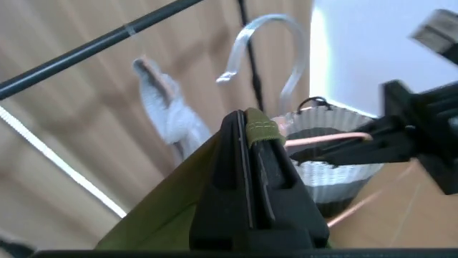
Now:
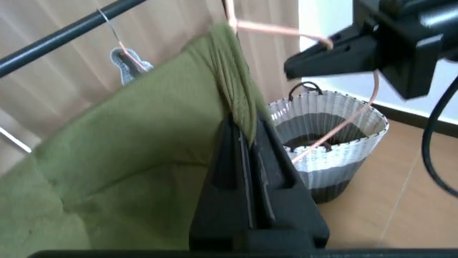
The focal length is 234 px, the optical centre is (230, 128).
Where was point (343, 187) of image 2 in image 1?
[346, 204]
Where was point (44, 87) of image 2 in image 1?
[64, 90]
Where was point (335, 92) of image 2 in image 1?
[345, 109]
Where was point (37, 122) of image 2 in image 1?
[55, 123]
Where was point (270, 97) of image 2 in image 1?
[278, 108]
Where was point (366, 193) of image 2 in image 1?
[370, 212]
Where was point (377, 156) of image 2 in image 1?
[383, 175]
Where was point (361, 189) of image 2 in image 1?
[365, 207]
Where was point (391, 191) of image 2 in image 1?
[395, 211]
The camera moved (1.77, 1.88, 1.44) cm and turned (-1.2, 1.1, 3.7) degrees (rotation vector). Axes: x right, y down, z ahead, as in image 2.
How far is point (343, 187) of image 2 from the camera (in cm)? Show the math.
In image 1: (346, 204)
Lens distortion: small
Without the rotation = (346, 204) rotated by (1.2, -1.1, -3.7) degrees = (344, 191)
Disparity in y = 191 - 187 = 4 px, too small to triangulate
Depth ≈ 107.8 cm
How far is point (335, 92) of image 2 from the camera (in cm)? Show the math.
In image 1: (345, 109)
Lens distortion: small
Without the rotation = (345, 109) rotated by (1.2, -1.1, -3.7) degrees = (338, 97)
Disparity in y = 97 - 92 = 5 px, too small to triangulate
Depth ≈ 102.6 cm
